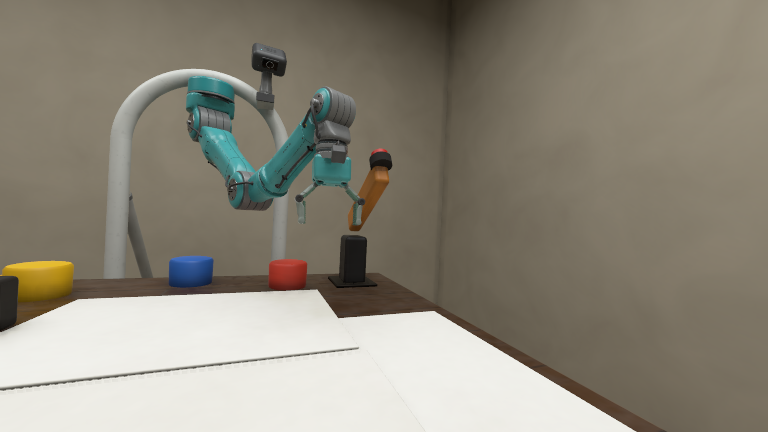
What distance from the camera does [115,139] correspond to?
39.55 inches

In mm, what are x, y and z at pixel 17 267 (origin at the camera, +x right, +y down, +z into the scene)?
(-719, 101, 601)

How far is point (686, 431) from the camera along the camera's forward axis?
1100 millimetres

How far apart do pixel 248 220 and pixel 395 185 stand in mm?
1151

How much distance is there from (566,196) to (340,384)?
1.61m

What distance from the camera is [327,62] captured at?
232.0cm

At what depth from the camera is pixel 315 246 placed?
2.31 metres

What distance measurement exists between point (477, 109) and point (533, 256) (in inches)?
46.24

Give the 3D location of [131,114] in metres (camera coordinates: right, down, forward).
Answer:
(-0.843, -0.339, 1.022)

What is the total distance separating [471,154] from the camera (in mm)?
2341

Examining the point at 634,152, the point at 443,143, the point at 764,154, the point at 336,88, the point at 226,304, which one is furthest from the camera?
the point at 443,143

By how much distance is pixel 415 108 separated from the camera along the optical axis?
8.504 ft

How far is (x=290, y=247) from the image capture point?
7.365ft

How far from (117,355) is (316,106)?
48.0 cm

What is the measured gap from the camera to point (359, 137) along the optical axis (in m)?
2.42

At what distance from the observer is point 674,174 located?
1.17 m

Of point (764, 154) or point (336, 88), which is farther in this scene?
point (336, 88)

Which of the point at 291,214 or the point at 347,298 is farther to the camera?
the point at 291,214

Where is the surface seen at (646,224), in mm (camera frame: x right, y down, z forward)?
(1067, 35, 1244)

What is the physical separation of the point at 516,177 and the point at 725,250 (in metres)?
1.00

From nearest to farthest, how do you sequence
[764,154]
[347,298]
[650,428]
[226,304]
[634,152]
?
[650,428], [226,304], [347,298], [764,154], [634,152]

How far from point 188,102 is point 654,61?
1801mm

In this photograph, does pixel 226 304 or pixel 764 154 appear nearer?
pixel 226 304
